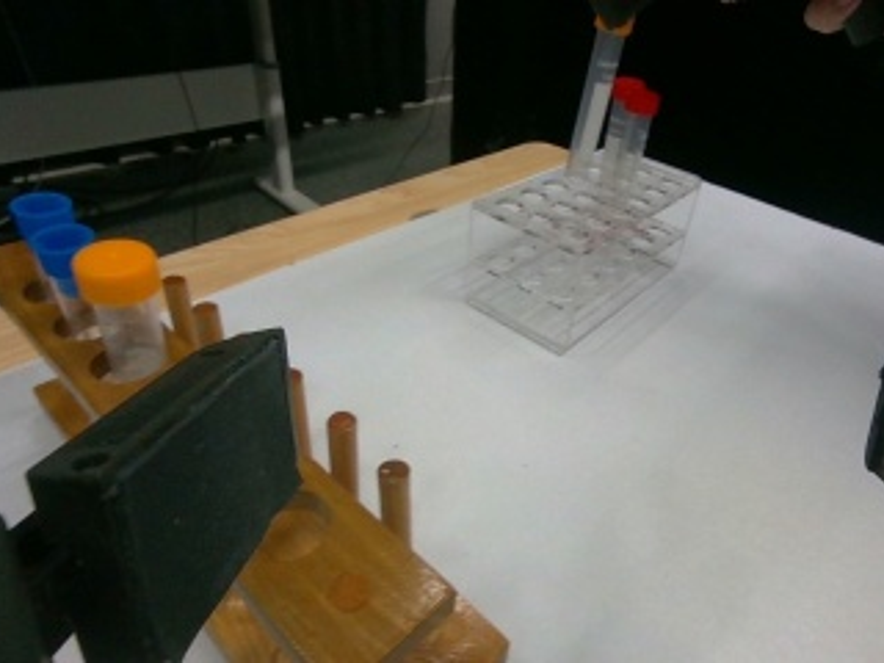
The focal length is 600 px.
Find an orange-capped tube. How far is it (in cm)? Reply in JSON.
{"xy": [117, 263], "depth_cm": 17.2}
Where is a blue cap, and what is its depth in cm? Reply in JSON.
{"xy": [42, 208], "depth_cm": 20.6}
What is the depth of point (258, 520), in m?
0.08
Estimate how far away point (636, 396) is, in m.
0.34
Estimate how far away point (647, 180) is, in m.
0.42
